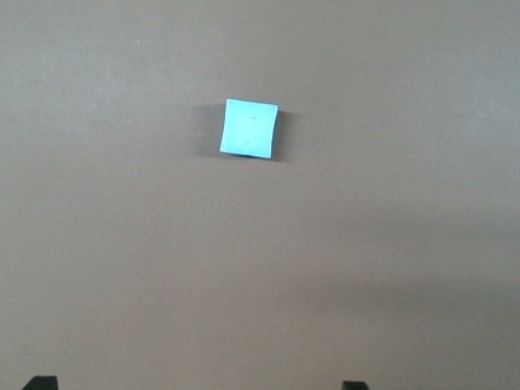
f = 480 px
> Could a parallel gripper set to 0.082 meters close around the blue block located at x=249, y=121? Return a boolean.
true
